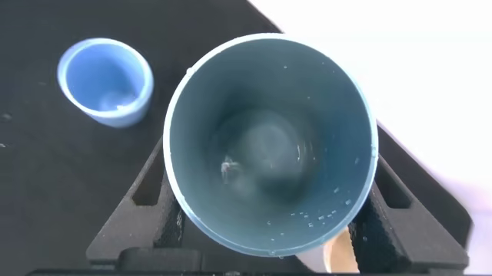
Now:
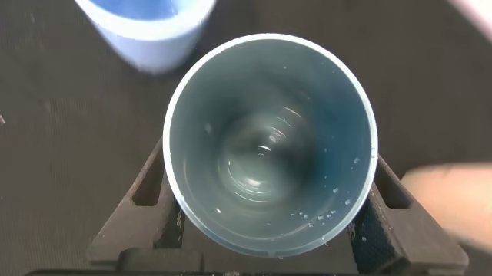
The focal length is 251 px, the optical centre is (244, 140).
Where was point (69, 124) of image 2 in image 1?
[49, 155]
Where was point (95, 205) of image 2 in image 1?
[52, 213]
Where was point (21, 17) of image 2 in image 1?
[37, 84]
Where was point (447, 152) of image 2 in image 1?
hidden
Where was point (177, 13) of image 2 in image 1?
[122, 106]
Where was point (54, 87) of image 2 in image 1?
[45, 129]
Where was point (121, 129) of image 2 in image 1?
[84, 162]
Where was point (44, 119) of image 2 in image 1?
[33, 149]
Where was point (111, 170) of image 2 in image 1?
[70, 190]
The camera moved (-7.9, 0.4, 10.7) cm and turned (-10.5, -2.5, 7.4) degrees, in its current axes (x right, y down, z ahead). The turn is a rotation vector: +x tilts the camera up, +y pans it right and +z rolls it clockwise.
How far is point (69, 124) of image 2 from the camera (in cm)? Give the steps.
Same point in image 1: (49, 155)
Lens distortion: small
Without the rotation = (49, 155) rotated by (10.5, 2.5, -7.4) degrees = (67, 133)
Shift in y = 133 - 124 = 9 px, too small to triangulate
Depth ≈ 19.8 cm
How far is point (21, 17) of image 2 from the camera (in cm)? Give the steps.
Same point in image 1: (37, 84)
Lens distortion: small
Without the rotation = (37, 84) rotated by (10.5, 2.5, -7.4) degrees = (37, 64)
Shift in y = 64 - 17 = 47 px
Pixels from centre = 64 - 140 = -76 px
Depth = (focal length × move down - pixels from centre × move ahead) / shift = (251 × 0.4 - (-76) × 10.7) / 47 = (100.4 - (-813.2)) / 47 = 913.6 / 47 = 19.4 cm
